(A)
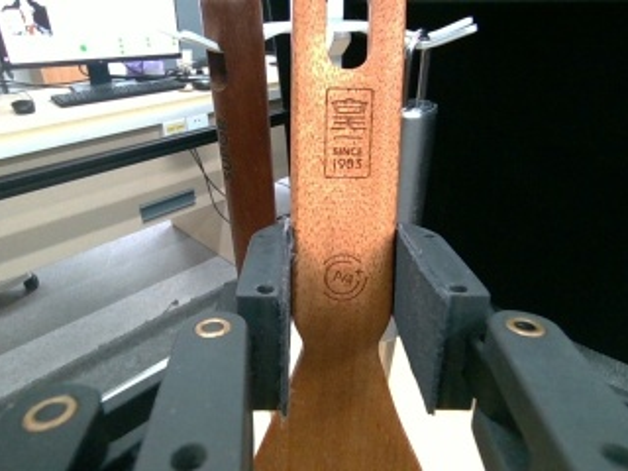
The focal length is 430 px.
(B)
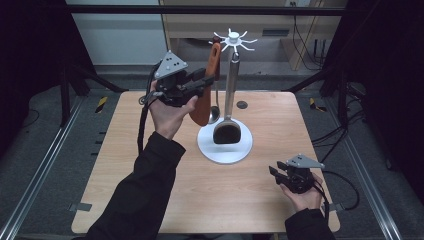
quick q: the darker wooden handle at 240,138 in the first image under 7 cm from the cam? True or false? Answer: False
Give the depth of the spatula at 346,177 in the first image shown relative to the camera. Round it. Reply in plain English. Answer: The spatula at 346,177 in the first image shown lies at roughly 10 cm from the camera.
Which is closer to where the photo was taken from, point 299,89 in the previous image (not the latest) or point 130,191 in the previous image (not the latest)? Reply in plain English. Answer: The nearer to the camera, of point 299,89 in the previous image (not the latest) and point 130,191 in the previous image (not the latest), is point 299,89 in the previous image (not the latest).
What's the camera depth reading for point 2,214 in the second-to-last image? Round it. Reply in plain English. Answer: The depth of point 2,214 in the second-to-last image is 114 cm.
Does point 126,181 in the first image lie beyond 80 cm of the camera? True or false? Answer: True
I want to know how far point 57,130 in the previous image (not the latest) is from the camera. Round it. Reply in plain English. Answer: The photo places point 57,130 in the previous image (not the latest) at a depth of 113 cm.
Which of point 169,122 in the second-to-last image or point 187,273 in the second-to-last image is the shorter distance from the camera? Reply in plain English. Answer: Between point 169,122 in the second-to-last image and point 187,273 in the second-to-last image, the lens is nearest to point 169,122 in the second-to-last image.
